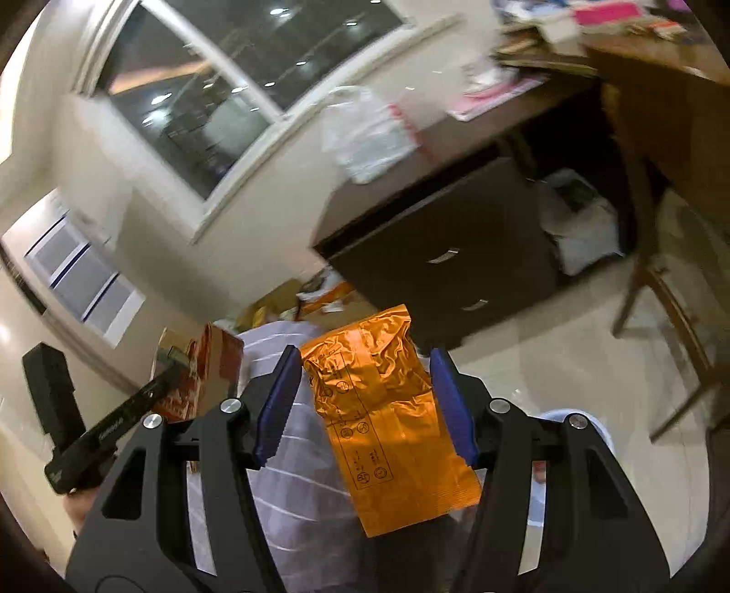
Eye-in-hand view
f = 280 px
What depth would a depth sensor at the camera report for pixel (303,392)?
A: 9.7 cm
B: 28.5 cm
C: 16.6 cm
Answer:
B
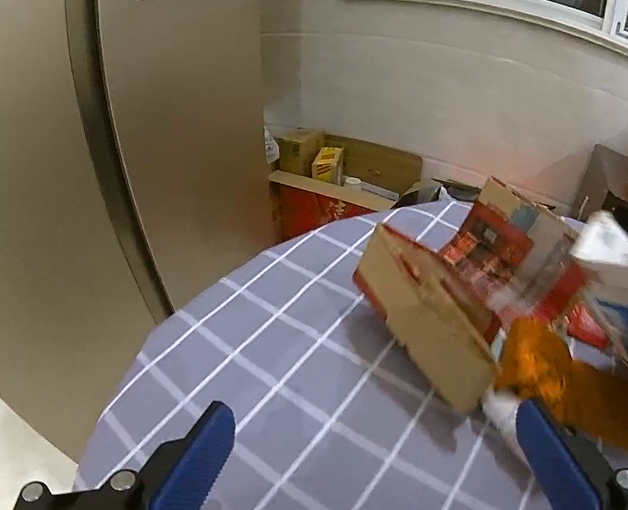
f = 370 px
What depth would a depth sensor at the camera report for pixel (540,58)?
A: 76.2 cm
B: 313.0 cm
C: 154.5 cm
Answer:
A
